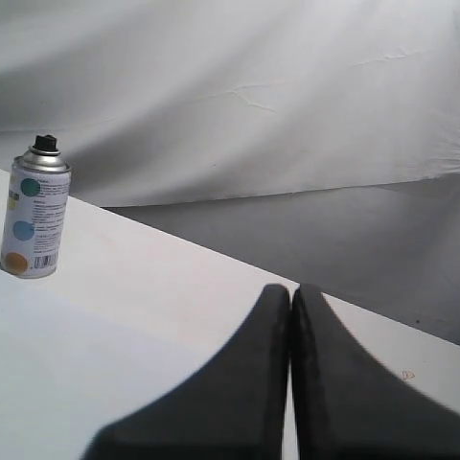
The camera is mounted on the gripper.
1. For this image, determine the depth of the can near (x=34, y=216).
approx. 50.9 cm
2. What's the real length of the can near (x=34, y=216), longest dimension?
approx. 16.4 cm
